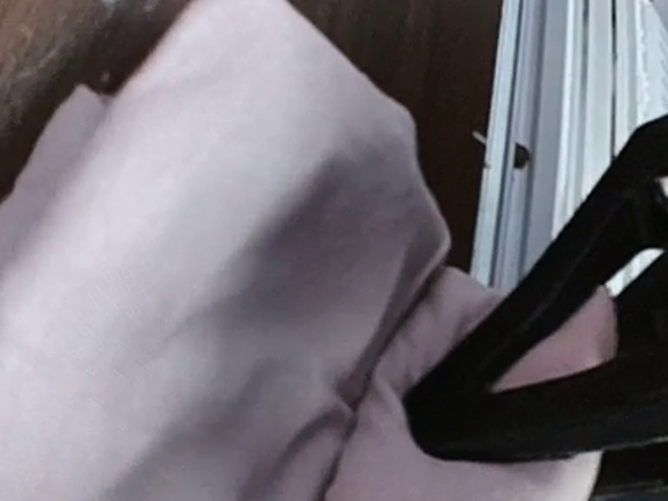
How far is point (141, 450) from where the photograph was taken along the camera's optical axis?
0.067 m

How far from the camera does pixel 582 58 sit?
0.654ft

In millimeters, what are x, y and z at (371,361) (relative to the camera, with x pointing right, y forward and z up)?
(6, 101, -19)

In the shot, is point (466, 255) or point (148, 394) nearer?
point (148, 394)

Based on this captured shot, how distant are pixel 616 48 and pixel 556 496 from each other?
0.210 m

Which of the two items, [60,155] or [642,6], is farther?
[642,6]

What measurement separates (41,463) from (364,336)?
57mm

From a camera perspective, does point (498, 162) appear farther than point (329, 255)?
Yes

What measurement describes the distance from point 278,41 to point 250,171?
1.7 cm

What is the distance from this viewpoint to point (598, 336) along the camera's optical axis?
92 mm

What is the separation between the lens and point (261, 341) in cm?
8.2

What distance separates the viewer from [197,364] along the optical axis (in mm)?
72

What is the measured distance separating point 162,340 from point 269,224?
0.019 m

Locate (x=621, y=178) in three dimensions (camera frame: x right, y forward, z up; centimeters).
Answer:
(5.3, 10.0, 1.4)

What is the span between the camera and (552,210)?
17.5 centimetres

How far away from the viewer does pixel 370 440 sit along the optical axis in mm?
94

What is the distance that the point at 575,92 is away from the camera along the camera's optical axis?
0.630ft

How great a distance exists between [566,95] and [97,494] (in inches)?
7.17

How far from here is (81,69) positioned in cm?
7.6

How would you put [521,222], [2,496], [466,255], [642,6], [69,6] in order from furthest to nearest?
[642,6] → [521,222] → [466,255] → [69,6] → [2,496]

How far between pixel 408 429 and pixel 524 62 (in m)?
0.153

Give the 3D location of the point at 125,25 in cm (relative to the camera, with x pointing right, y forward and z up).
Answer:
(-3.1, 8.0, 3.3)

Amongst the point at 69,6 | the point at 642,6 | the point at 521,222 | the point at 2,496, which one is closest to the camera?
the point at 2,496
